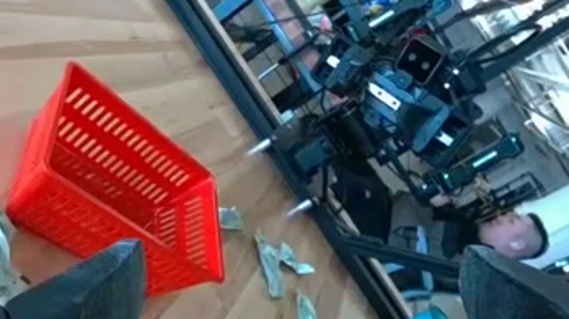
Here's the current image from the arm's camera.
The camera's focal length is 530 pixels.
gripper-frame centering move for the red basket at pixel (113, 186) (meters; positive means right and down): [-0.129, 0.091]
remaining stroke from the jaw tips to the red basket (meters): 0.293
